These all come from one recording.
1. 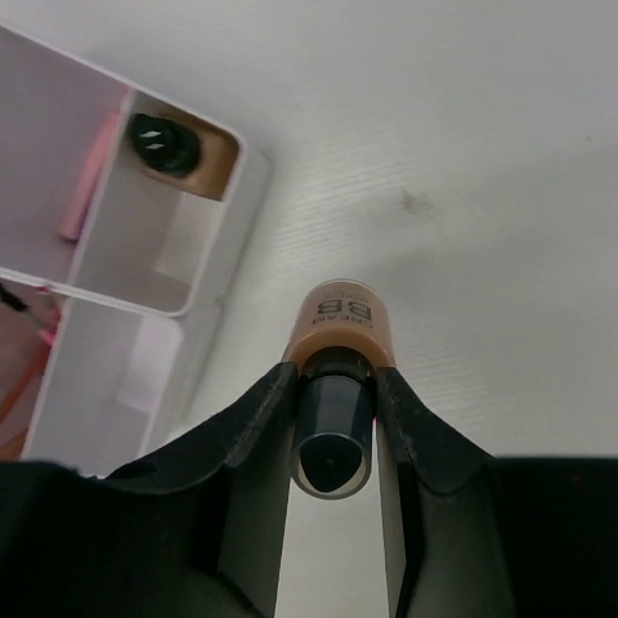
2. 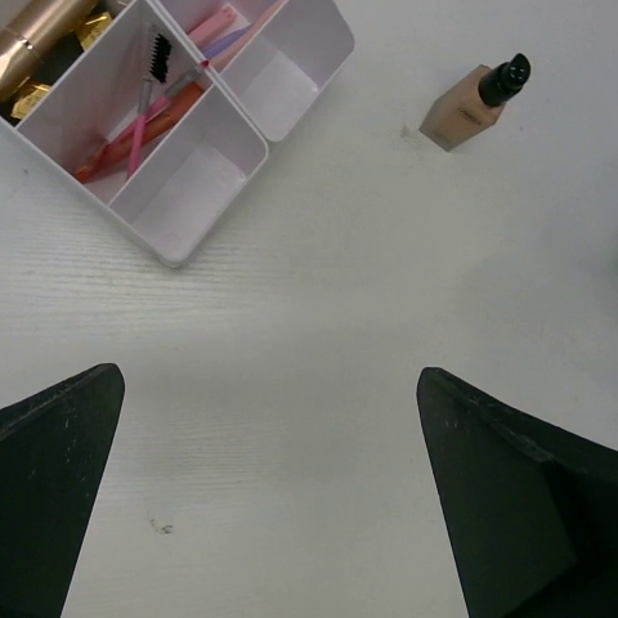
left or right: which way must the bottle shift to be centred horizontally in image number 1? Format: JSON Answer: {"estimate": "right"}
